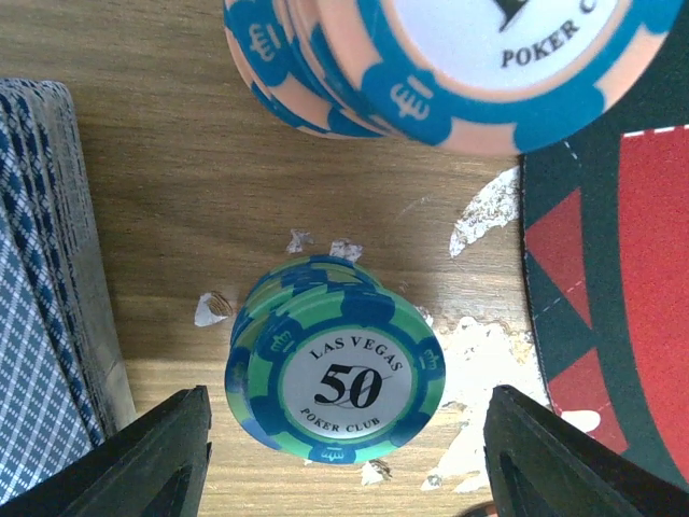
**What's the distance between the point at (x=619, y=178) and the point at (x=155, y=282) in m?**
0.115 m

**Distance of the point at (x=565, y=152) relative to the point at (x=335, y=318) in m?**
0.067 m

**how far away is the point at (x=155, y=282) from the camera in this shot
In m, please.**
0.101 m

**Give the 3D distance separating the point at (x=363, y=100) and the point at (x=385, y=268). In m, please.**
0.065 m

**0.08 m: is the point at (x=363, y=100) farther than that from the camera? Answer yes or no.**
no

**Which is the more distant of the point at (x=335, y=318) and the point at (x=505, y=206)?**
the point at (x=505, y=206)

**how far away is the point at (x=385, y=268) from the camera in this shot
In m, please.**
0.106 m

